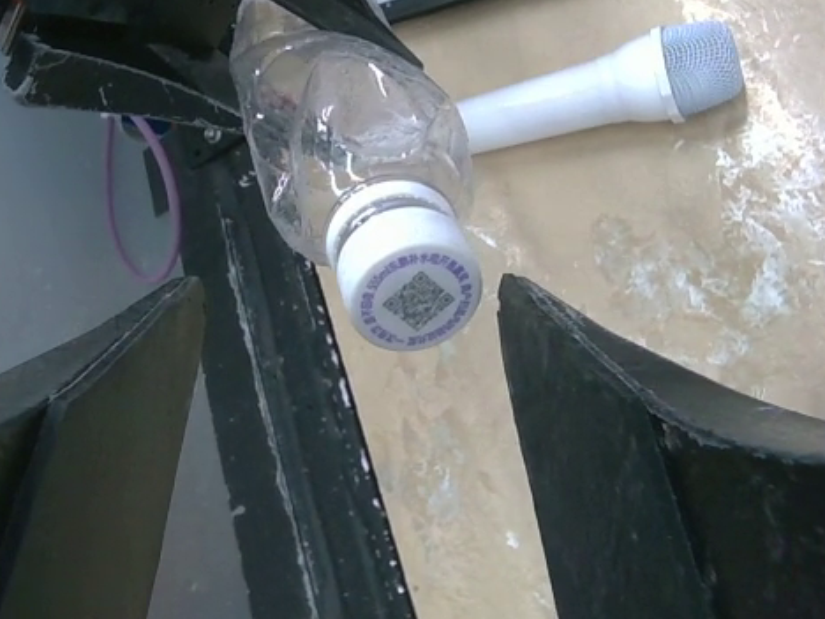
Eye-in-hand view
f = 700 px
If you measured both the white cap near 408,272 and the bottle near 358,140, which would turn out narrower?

the white cap

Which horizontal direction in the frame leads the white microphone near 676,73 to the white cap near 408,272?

left

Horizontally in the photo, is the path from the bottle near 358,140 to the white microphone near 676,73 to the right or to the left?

right

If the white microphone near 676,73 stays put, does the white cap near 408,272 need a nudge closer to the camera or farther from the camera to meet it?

farther

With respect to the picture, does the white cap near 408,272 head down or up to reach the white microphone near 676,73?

up

